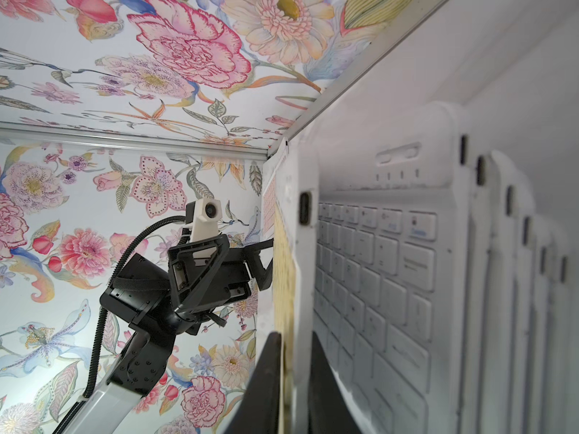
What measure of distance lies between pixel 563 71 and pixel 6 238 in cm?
98.6

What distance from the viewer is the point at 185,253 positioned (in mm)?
265

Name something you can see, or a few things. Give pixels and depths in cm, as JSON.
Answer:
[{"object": "white-keyed keypad", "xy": [371, 270], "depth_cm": 12.0}]

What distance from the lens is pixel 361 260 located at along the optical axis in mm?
126

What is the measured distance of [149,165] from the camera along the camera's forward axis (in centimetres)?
69.5

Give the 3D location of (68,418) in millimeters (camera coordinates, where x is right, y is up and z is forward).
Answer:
(-295, -252, 335)

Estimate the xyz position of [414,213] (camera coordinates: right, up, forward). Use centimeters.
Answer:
(4.7, 0.2, 9.0)

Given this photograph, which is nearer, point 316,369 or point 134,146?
point 316,369

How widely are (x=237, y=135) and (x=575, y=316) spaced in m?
0.629

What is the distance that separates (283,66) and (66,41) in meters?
0.260

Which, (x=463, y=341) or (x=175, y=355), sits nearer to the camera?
(x=463, y=341)

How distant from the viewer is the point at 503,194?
0.074 metres

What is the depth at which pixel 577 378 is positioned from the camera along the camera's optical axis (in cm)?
8.2

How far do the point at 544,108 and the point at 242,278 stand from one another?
323 mm

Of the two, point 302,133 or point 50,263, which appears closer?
point 302,133

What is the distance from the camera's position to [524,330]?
0.079 m

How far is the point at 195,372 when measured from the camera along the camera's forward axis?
30.53 inches

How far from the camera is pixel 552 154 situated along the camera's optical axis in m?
0.087
